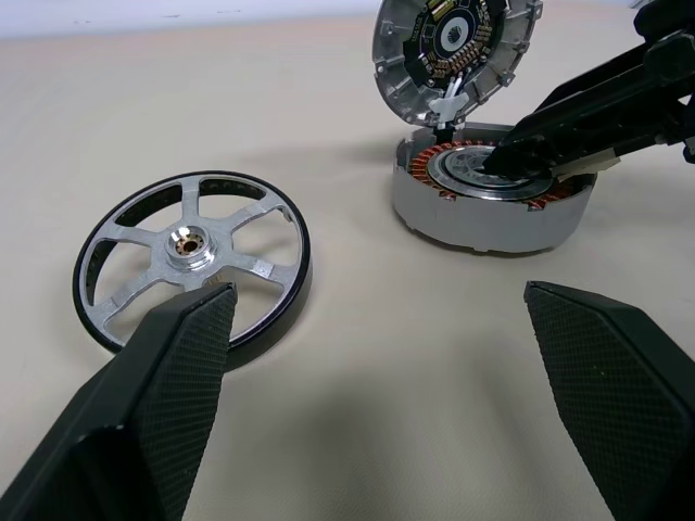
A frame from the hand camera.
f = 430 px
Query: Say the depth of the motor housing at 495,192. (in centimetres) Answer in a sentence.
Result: In camera coordinates, the motor housing at 495,192 has a depth of 18.7 cm.
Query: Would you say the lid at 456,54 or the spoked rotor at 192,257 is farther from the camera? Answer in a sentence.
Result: Comparing the lid at 456,54 with the spoked rotor at 192,257, the object at greater depth is the lid.
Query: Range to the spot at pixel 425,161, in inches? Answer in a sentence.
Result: The distance between the lens and the spot at pixel 425,161 is 8.6 in.
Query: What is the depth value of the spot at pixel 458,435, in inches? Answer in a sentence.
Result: In camera coordinates, the spot at pixel 458,435 has a depth of 4.9 in.
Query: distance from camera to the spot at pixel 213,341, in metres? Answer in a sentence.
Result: Measured from the camera, the spot at pixel 213,341 is 0.087 m away.
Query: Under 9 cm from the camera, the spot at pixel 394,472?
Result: no
